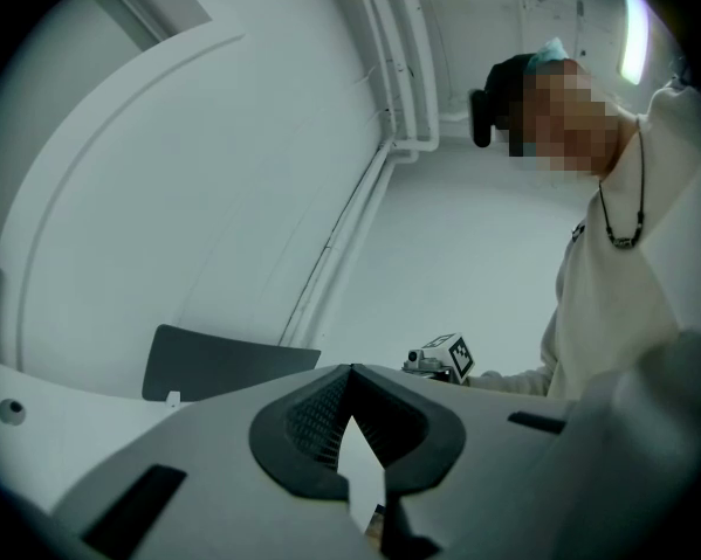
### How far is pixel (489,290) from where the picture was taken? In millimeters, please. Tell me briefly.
Pixel (489,290) has a depth from the camera of 1004 millimeters.

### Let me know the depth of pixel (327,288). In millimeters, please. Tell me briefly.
In camera coordinates, pixel (327,288) has a depth of 1137 millimeters.

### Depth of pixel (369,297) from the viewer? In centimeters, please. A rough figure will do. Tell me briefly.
The estimated depth of pixel (369,297) from the camera is 120 centimeters.

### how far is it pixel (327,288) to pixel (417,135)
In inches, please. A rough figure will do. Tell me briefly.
The 3D distance between pixel (327,288) and pixel (417,135) comes to 61 inches.

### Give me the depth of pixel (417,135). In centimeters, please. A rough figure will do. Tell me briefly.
Pixel (417,135) is at a depth of 126 centimeters.

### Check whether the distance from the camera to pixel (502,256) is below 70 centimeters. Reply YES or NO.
NO

